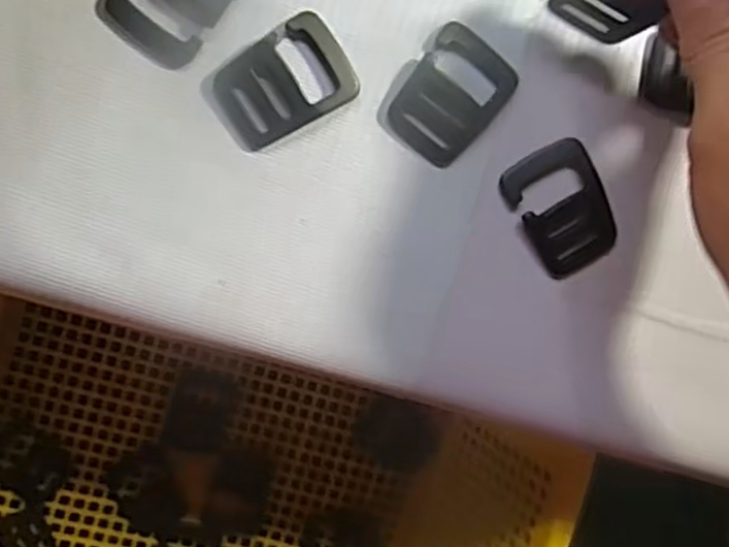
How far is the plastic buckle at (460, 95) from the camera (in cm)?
26.6
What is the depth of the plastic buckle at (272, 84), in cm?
25.6
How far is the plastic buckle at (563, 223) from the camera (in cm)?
27.3
